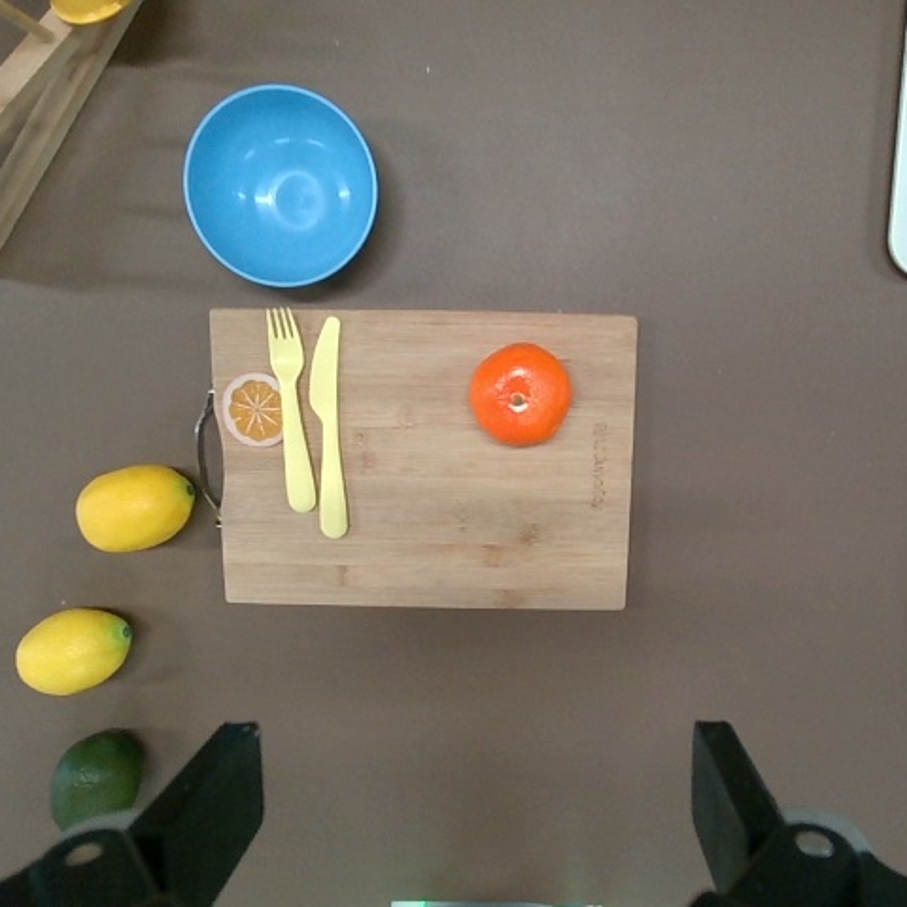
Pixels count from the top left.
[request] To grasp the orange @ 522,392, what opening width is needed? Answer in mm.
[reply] 73
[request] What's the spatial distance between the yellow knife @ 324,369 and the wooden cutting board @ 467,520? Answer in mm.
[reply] 162
